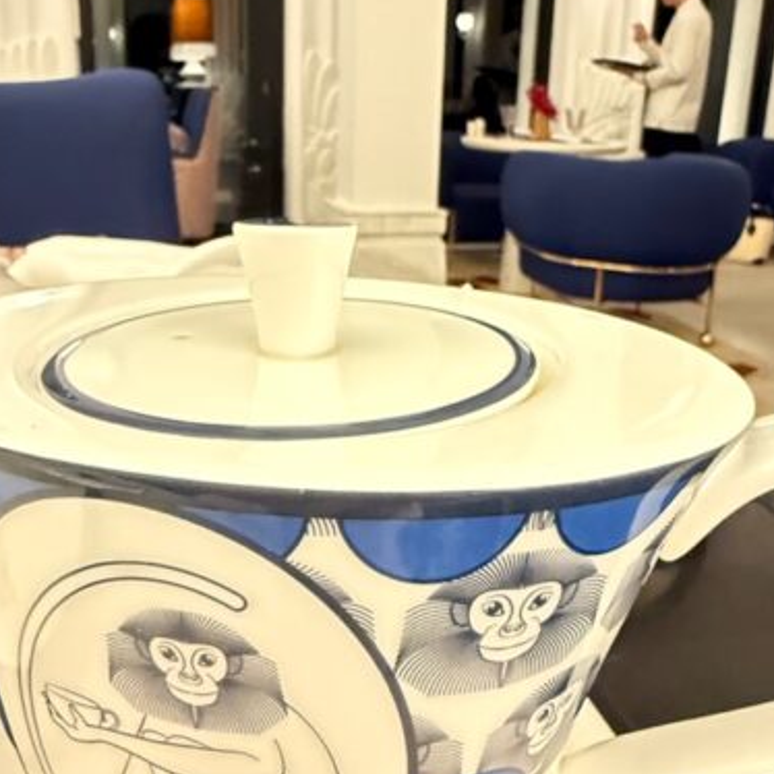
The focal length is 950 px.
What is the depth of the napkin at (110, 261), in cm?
52.8
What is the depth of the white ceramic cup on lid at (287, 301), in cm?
22.3
